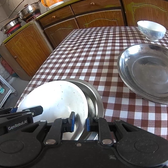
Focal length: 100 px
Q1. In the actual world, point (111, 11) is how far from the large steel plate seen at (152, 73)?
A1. 57.5 centimeters

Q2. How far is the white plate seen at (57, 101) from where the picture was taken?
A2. 17.6 centimeters

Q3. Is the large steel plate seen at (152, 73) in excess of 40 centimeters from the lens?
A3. no

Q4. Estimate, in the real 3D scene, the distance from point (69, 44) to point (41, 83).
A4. 24.8 centimeters

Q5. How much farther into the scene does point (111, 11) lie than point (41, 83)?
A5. 20.5 centimeters

